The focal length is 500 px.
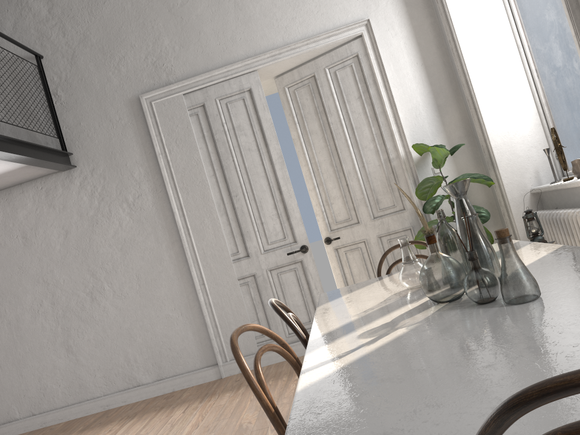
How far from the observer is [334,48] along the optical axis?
504 centimetres

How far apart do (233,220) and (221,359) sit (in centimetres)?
138

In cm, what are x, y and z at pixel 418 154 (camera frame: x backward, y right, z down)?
(-474, 122, -64)

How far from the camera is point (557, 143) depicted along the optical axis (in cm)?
380

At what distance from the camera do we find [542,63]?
4.11 metres

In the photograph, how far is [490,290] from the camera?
1.49 metres

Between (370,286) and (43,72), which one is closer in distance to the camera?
(370,286)

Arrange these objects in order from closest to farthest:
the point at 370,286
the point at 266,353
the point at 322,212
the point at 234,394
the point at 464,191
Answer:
the point at 464,191, the point at 370,286, the point at 234,394, the point at 266,353, the point at 322,212

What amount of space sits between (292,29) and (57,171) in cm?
276

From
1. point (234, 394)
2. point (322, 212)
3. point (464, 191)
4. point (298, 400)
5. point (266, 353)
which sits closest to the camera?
point (298, 400)

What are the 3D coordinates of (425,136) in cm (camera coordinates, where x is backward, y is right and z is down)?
(-479, 129, -81)

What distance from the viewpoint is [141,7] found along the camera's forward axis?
5061 millimetres

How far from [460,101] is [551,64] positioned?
910mm

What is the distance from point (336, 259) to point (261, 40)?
7.63ft

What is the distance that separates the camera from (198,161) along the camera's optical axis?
5.01m

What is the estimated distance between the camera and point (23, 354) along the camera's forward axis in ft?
17.0

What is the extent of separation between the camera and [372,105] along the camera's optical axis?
491 cm

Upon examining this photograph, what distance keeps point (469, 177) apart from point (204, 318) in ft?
9.27

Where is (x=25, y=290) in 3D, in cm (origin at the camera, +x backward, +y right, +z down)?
(-518, -272, 71)

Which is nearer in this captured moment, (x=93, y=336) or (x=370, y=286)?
(x=370, y=286)

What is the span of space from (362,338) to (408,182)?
11.3 ft

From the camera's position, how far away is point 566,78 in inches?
150
